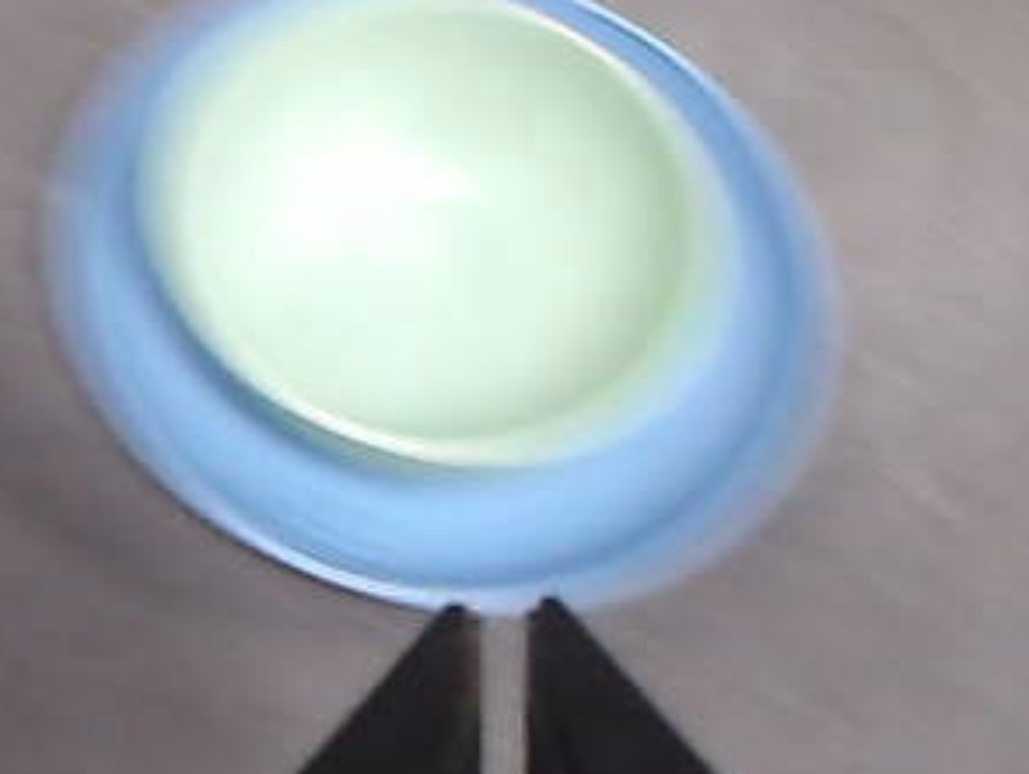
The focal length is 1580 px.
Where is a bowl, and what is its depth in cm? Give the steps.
Location: (439, 225)
Edges: (57, 285), (817, 285)
Size in the image = 817 - 57 = 760 px
Actual size ≈ 21.0 cm
Distance = focal length × actual size / size in the image = 1580 × 21.0 / 760 = 43.7 cm
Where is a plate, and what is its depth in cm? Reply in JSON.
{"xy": [757, 446], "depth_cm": 42.4}
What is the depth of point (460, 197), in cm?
44.8
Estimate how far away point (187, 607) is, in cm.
38.2
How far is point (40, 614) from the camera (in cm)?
37.6
